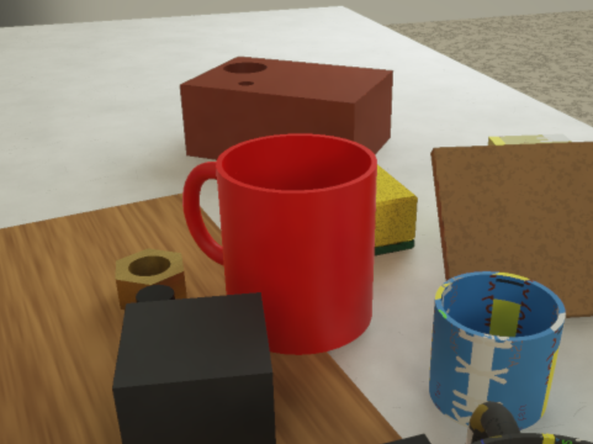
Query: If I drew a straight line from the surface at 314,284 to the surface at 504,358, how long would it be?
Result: 10.1 cm
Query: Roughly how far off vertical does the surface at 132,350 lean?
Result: 90°
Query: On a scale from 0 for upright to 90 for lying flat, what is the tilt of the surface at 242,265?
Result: 0°
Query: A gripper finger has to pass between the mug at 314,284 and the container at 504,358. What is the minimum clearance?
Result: 4.6 cm
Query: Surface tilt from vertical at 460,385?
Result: 1°
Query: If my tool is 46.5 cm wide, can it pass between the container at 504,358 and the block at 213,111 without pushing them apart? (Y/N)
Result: N
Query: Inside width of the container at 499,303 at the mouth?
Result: 5.3 cm
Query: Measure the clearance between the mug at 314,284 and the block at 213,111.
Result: 16.2 cm
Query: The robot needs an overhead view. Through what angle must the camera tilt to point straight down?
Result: 64°
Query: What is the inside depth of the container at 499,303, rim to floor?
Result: 4.8 cm
